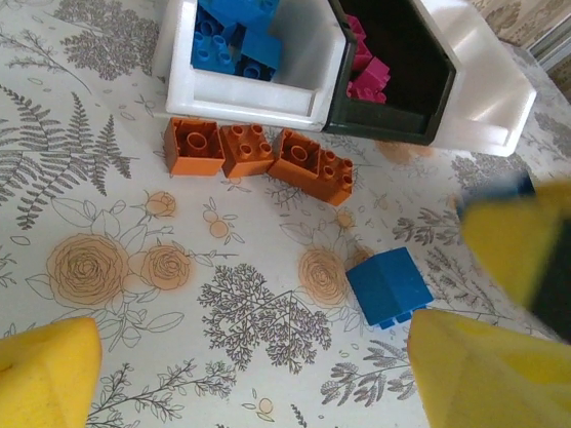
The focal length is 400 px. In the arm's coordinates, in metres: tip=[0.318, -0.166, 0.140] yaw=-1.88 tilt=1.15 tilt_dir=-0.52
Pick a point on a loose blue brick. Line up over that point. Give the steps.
Loose blue brick: pixel (389, 286)
Spot straight below the gripper: (142, 408)
Offset right in the image ≈ 0.138 m
Offset up in the image ≈ 0.071 m
Image right, in the arm's axes = (cos(yaw), sin(yaw)) = (cos(-1.88), sin(-1.88)) = (-0.304, -0.953)
Image up, in the arm's axes = (-sin(yaw), cos(yaw)) = (0.953, -0.304)
Move = offset right × image right + offset up × image up = 0.138 × (-0.304, -0.953) + 0.071 × (0.953, -0.304) = (0.026, -0.153) m
Target = tip + move = (0.318, -0.166) + (0.026, -0.153) = (0.344, -0.319) m
Distance to move = √(0.026² + (-0.153)²) = 0.155 m
Lined up already (within 0.02 m)? 0.155 ≥ 0.02, so no
